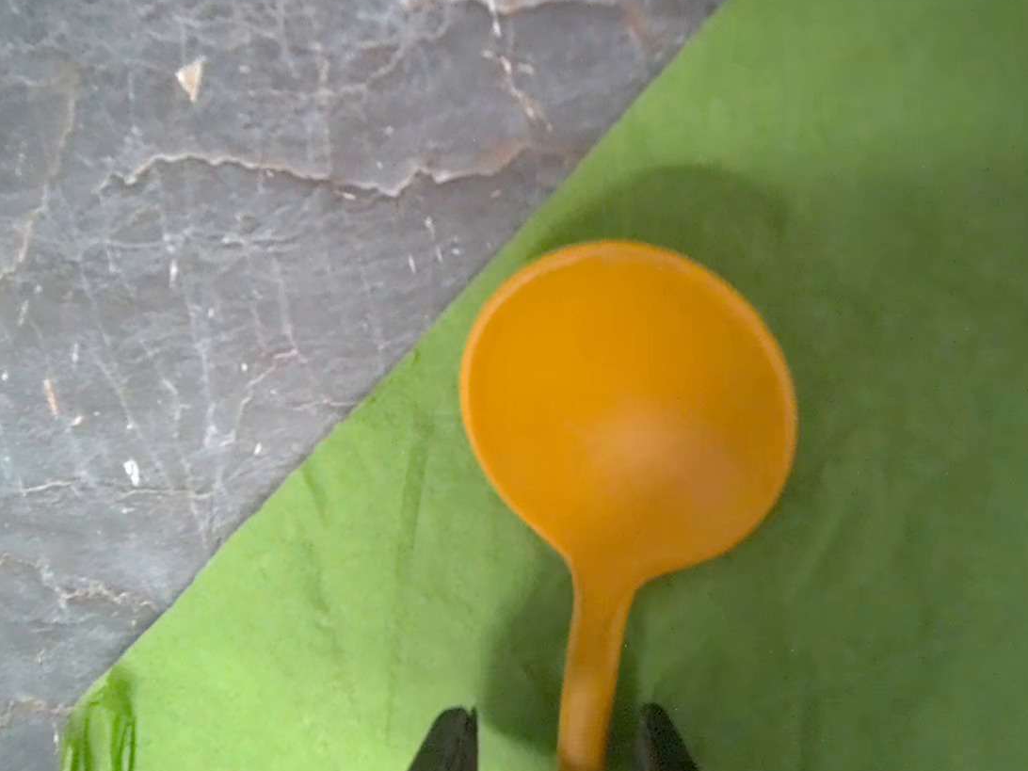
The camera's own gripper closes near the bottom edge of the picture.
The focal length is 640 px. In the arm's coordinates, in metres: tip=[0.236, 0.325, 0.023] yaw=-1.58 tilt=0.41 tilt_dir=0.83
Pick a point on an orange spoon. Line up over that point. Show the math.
Orange spoon: pixel (624, 378)
Spot straight below the gripper: (548, 752)
Offset right in the image ≈ 0.010 m
Offset up in the image ≈ 0.055 m
Image right, in the arm's axes = (cos(yaw), sin(yaw)) = (cos(-1.58), sin(-1.58)) = (-0.009, -1.000)
Image up, in the arm's axes = (-sin(yaw), cos(yaw)) = (1.000, -0.009)
Move = offset right * image right + offset up * image up = 0.010 * (-0.009, -1.000) + 0.055 * (1.000, -0.009) = (0.055, -0.010) m
Goal = tip + move = (0.236, 0.325) + (0.055, -0.010) = (0.291, 0.315) m
Distance to move = sqrt(0.055^2 + (-0.010)^2) = 0.056 m
Lined up to begin with (within 0.02 m)? 0.056 >= 0.02, so no
